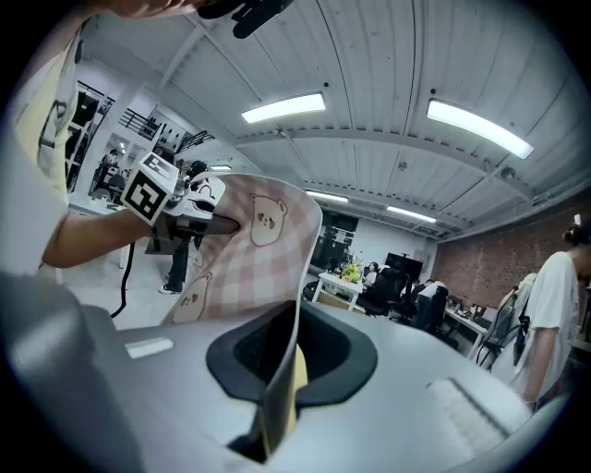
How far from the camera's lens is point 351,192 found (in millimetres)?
3588

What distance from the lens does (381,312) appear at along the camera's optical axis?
178.8 centimetres

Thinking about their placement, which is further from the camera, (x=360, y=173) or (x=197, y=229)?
(x=360, y=173)

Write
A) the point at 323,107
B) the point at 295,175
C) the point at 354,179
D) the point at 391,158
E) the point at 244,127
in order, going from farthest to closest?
the point at 295,175 > the point at 354,179 > the point at 244,127 > the point at 391,158 > the point at 323,107

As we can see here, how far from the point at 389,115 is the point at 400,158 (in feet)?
2.780

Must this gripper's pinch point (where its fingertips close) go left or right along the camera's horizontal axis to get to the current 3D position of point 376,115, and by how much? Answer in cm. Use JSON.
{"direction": "right", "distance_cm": 98.7}

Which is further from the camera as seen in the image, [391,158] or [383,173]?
[383,173]

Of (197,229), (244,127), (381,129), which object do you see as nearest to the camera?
(197,229)

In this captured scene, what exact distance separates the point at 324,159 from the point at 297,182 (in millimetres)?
1441

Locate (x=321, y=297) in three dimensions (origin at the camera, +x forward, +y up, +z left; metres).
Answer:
(1.854, -0.927, -0.327)

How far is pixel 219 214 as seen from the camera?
22.3 centimetres

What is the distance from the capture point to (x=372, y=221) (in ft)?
15.125

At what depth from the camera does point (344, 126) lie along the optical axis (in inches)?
66.92

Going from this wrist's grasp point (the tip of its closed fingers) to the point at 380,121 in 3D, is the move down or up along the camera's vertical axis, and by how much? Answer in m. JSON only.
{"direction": "up", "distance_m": 1.502}

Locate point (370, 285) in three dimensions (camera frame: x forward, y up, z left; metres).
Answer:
(2.735, -1.186, -1.577)

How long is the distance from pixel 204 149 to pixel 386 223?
6.636 metres

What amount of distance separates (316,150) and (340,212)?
2.798m

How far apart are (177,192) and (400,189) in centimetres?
360.9

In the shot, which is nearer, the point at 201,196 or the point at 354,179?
the point at 201,196

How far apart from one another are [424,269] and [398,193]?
2.895 meters

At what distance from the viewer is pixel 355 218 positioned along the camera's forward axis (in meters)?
4.904

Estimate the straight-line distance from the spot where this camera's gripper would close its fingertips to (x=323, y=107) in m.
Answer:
1.705

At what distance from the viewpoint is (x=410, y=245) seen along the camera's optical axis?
3957 mm

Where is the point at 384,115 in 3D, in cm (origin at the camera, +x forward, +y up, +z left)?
(126.7, 145.6, -107.5)

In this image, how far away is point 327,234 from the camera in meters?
5.223

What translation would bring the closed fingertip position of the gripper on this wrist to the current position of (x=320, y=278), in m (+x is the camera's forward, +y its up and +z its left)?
(1.721, -0.584, -0.308)

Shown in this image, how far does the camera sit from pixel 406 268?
3747 mm
